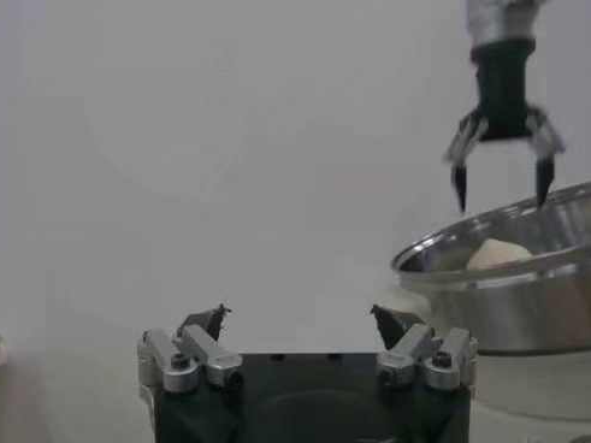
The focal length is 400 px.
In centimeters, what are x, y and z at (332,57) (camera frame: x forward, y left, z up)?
(68.2, -6.3, 28.2)

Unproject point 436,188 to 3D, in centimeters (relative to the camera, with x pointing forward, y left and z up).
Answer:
(70.9, -24.8, 5.8)

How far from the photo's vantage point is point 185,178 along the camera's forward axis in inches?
26.42

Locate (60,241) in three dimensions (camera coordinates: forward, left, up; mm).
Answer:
(658, 402, -34)

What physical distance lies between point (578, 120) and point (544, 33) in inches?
6.54

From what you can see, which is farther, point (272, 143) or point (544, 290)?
point (272, 143)

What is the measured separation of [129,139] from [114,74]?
0.111 meters

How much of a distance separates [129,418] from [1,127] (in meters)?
0.548

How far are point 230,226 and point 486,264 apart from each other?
0.401 metres

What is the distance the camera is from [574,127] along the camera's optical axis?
28.43 inches

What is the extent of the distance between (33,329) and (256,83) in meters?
0.573

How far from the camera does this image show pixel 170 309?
0.681 m

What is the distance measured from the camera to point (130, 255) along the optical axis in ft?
2.197

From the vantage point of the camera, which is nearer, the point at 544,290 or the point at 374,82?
the point at 544,290

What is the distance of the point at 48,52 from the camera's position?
64.2 cm

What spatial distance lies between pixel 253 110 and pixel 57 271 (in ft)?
1.430

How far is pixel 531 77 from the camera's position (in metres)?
0.711

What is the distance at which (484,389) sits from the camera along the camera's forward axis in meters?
0.347

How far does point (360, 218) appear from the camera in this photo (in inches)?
27.59

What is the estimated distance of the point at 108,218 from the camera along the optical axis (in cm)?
66.3

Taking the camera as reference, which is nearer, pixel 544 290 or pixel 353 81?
pixel 544 290
